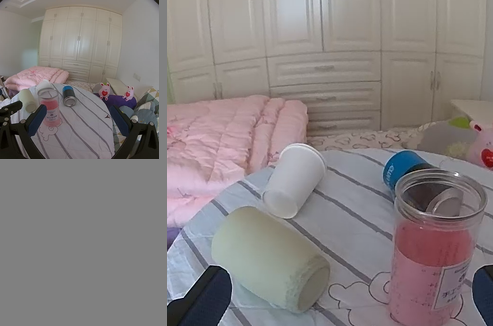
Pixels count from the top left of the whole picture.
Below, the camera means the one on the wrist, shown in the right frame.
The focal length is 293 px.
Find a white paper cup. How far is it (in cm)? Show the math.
Pixel: (293, 179)
Endpoints: (274, 168), (310, 194)
Span in pixels = sqrt((310 - 274)^2 + (194 - 168)^2) = 44 px
Real span: about 6.0 cm
Depth = focal length * real span / span in pixels = 293 * 6.0 / 44 = 40.0 cm
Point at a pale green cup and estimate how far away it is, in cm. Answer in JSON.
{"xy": [268, 258], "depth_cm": 24.5}
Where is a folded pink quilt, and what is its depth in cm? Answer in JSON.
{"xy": [180, 171], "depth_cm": 83.3}
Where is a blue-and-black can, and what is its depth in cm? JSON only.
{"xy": [400, 166], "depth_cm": 39.1}
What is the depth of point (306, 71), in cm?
191.2
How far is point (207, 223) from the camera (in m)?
0.375
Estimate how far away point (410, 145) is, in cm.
149.0
